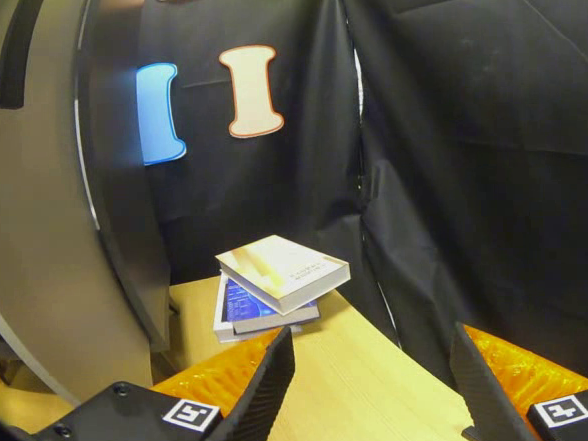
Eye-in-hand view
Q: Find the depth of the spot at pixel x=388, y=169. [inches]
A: In camera coordinates, the spot at pixel x=388, y=169 has a depth of 36.0 inches.
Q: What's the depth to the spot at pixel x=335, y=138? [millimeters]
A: The camera is separated from the spot at pixel x=335, y=138 by 952 millimeters.
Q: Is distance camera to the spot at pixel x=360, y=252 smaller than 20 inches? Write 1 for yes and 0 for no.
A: 0
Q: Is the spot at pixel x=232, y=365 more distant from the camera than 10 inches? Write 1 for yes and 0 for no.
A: 0
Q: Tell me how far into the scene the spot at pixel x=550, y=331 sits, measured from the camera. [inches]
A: The spot at pixel x=550, y=331 has a depth from the camera of 18.9 inches.
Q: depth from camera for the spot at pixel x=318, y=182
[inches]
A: Looking through the camera, the spot at pixel x=318, y=182 is about 38.8 inches away.
